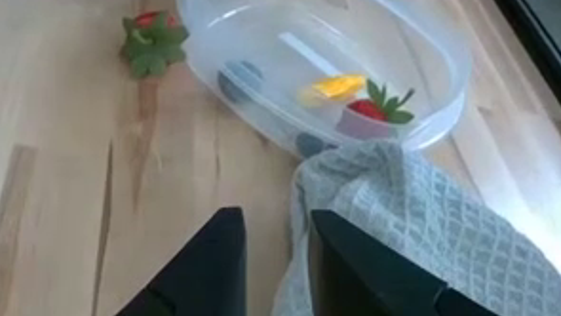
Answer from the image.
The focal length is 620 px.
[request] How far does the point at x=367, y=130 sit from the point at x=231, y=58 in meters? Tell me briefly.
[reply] I get 0.080m.
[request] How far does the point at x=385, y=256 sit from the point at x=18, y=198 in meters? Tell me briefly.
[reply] I get 0.210m.
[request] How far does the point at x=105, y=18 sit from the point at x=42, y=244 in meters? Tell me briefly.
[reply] I get 0.164m.
